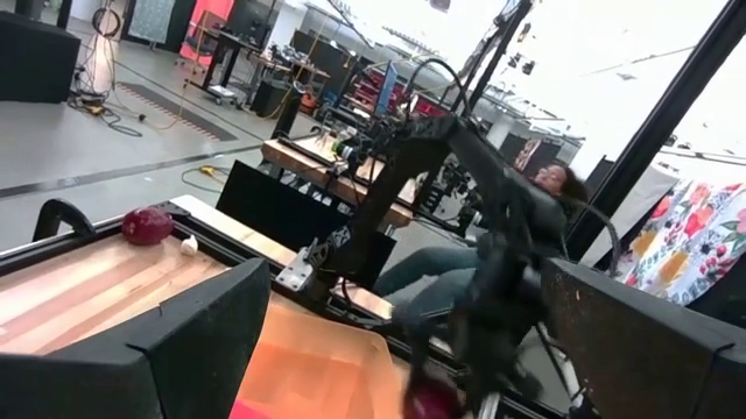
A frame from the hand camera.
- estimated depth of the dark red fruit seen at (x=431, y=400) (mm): 428
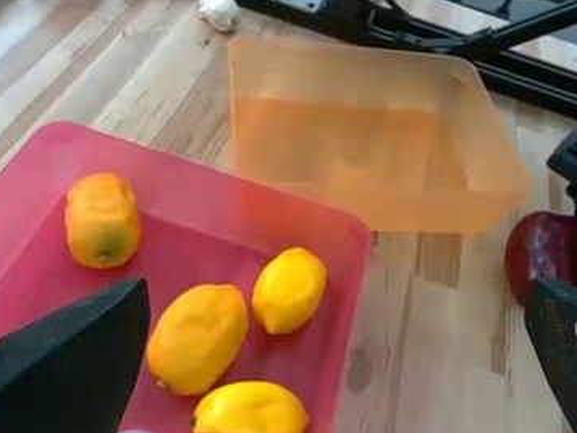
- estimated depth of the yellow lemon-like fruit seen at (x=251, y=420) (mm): 302
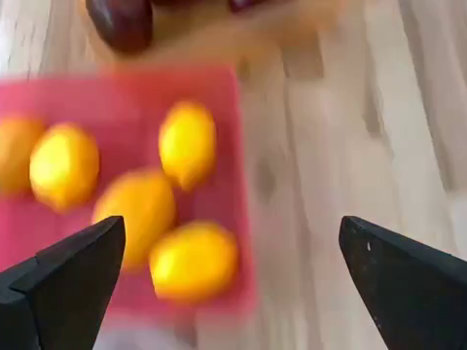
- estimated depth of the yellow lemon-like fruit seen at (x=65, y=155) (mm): 255
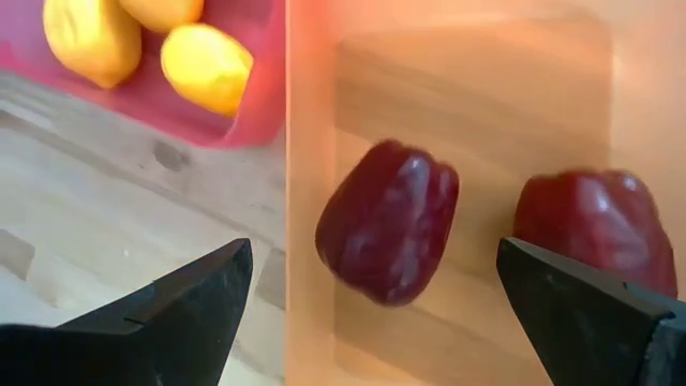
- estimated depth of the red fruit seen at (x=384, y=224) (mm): 166
